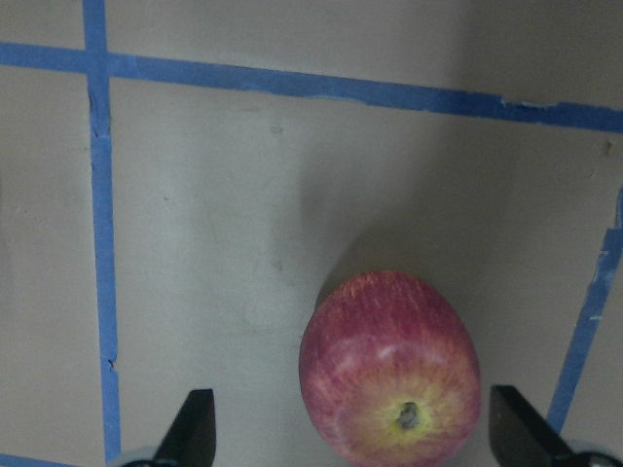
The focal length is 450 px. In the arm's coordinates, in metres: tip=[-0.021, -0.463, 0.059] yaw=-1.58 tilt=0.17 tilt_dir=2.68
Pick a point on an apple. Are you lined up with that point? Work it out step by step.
Apple: at (390, 375)
Where the gripper would land: (349, 388)
Error right in the picture ≈ 0.015 m
Error up in the picture ≈ 0.006 m
Picture right, in the arm's axes = (cos(yaw), sin(yaw)) = (cos(-1.58), sin(-1.58)) = (-0.009, -1.000)
Picture up, in the arm's axes = (-sin(yaw), cos(yaw)) = (1.000, -0.009)
Move = error right · picture right + error up · picture up = 0.015 · (-0.009, -1.000) + 0.006 · (1.000, -0.009) = (0.006, -0.015) m
Goal = tip + move = (-0.021, -0.463) + (0.006, -0.015) = (-0.015, -0.478) m
Length of the move = √(0.006² + (-0.015)²) = 0.016 m
Lined up (within 0.02 m)? 0.016 < 0.02, so yes
